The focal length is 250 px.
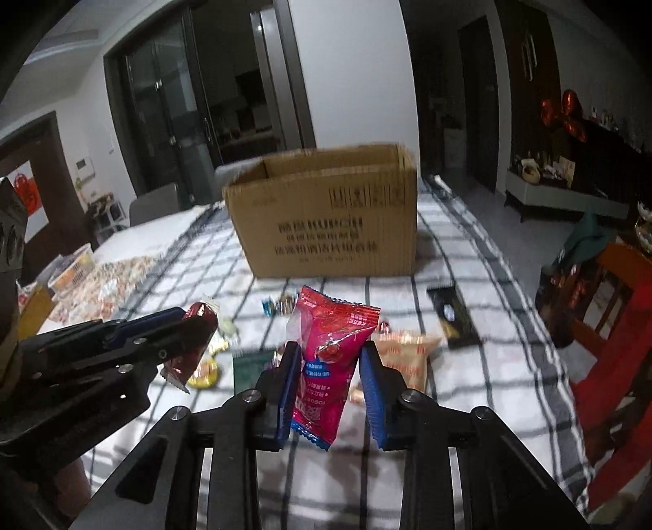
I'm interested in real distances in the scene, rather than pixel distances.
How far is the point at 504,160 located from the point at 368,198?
2.57 meters

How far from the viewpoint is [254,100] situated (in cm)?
287.5

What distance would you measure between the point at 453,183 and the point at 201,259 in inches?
114.04

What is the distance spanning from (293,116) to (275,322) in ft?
4.72

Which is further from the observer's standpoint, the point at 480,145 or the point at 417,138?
the point at 480,145

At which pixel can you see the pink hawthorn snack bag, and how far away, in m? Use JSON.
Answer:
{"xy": [330, 351], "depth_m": 0.110}

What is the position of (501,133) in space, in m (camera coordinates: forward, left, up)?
(1.753, -1.721, 1.483)

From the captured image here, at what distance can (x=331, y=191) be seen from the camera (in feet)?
0.85

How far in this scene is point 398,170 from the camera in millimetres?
232

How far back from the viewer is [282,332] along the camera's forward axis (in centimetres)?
28.9

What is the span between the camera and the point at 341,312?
0.12 meters

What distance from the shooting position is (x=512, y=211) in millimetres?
1890

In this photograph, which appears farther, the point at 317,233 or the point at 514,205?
the point at 514,205

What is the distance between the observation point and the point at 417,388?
185mm

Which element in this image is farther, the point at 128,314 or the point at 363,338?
the point at 128,314

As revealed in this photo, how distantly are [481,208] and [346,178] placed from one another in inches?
91.73

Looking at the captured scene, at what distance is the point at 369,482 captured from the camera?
0.485ft

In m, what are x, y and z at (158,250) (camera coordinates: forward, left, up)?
(0.569, 0.468, 0.084)
